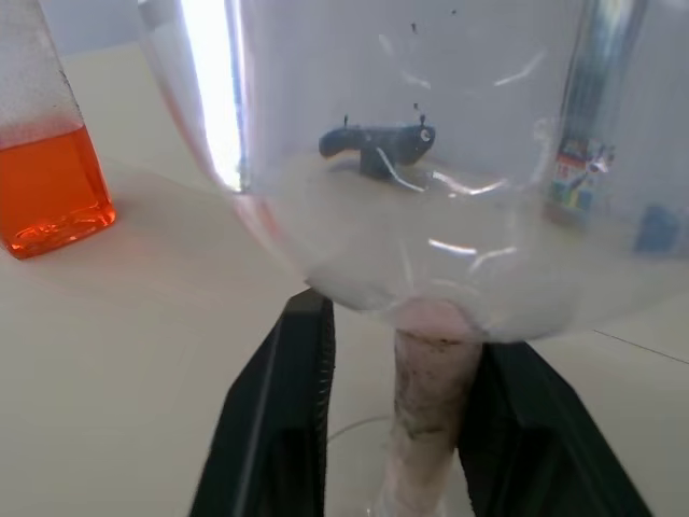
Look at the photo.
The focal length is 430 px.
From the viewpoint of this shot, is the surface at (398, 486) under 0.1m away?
yes
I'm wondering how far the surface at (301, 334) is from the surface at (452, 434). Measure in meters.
about 0.03m
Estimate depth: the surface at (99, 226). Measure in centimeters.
about 23cm
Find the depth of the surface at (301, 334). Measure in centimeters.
about 7cm
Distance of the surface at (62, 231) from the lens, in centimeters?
about 21cm
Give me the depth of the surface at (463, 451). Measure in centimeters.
about 7cm
